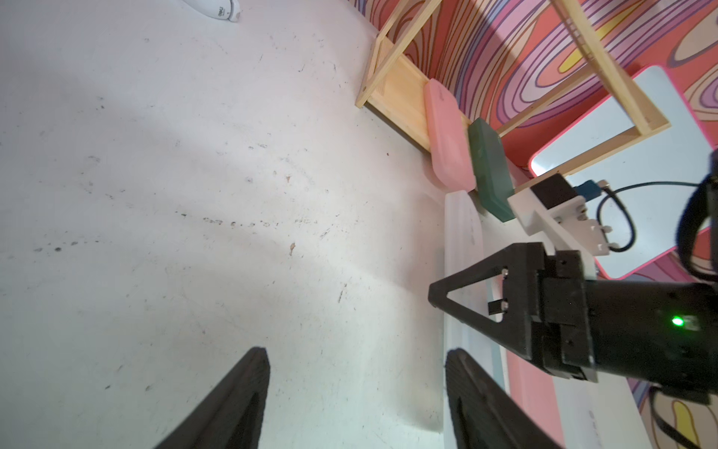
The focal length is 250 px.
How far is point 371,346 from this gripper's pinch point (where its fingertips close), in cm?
12.7

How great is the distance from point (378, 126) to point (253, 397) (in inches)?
12.85

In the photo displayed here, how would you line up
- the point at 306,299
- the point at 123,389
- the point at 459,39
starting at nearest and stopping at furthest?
1. the point at 123,389
2. the point at 306,299
3. the point at 459,39

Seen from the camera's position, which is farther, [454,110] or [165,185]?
[454,110]

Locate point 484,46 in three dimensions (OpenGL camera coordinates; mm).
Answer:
(255, 334, -515)

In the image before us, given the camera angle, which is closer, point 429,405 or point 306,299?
point 306,299

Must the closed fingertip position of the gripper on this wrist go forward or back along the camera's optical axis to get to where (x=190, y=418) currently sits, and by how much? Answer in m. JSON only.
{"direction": "back", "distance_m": 0.032}

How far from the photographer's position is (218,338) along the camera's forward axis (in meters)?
0.153

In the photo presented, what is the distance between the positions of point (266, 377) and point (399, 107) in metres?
0.351

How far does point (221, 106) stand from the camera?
217 mm

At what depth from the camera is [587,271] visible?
16.8 centimetres

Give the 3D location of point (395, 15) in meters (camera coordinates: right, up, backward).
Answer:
(0.054, 0.298, -0.389)

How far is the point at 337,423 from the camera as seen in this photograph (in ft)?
0.569

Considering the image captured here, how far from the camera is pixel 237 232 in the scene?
184 millimetres

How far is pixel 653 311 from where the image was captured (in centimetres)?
14.3

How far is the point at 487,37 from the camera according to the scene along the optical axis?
503 mm

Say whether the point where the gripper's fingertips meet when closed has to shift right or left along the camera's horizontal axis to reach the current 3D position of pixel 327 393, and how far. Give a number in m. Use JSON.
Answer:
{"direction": "left", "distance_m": 0.024}

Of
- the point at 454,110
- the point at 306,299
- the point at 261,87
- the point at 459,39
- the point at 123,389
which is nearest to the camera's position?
the point at 123,389

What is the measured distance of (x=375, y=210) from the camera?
282 millimetres

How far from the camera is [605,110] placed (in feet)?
1.644

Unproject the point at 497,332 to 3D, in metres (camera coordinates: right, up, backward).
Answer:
(0.094, -0.071, -0.172)

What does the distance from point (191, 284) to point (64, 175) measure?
0.288 feet

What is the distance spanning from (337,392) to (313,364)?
0.026 metres

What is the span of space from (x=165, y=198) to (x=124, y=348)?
8.4cm

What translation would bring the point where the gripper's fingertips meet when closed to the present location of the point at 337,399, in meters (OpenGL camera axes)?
(-0.017, -0.069, -0.084)

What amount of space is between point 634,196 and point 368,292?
2.156 feet
